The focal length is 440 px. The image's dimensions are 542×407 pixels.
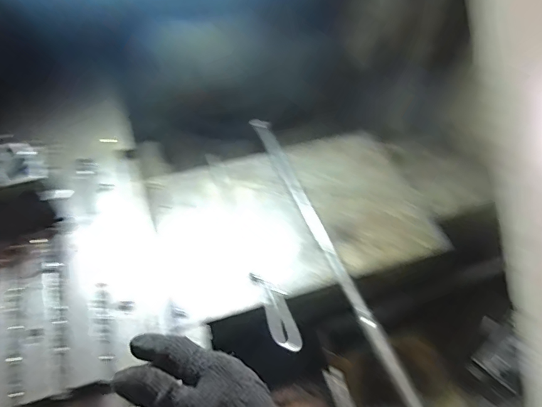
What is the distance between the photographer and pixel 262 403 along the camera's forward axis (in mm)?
339

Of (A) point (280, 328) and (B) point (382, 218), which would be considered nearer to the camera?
(A) point (280, 328)

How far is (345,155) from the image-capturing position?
32.11 inches

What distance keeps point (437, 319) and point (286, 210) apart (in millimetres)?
320

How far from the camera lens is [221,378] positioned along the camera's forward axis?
343mm

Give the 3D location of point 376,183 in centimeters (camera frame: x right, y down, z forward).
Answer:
(18.7, -3.6, 78.2)

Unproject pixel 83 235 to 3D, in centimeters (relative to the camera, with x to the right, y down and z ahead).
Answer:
(-25.1, 4.3, 59.8)

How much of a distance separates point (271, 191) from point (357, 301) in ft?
0.788

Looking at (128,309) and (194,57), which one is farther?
(194,57)

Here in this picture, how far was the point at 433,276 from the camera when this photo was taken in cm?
72.1

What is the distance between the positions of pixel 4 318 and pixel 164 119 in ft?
1.557

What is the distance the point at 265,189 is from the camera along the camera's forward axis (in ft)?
2.457

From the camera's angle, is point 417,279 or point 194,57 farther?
point 194,57

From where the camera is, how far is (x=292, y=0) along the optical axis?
2.831ft

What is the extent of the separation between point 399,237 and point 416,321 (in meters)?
0.165

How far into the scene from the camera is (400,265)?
0.659 metres

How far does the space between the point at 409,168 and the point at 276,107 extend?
1.060 feet

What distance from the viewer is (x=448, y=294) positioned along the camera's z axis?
0.737m

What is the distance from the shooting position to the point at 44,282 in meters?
0.556

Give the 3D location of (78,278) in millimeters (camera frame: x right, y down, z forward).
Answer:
(-243, 95, 560)

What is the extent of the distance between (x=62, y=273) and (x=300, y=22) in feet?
2.129

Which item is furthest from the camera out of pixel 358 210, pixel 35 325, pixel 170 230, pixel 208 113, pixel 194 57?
pixel 208 113

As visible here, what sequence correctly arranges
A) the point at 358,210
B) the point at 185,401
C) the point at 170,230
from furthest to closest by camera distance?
the point at 358,210
the point at 170,230
the point at 185,401
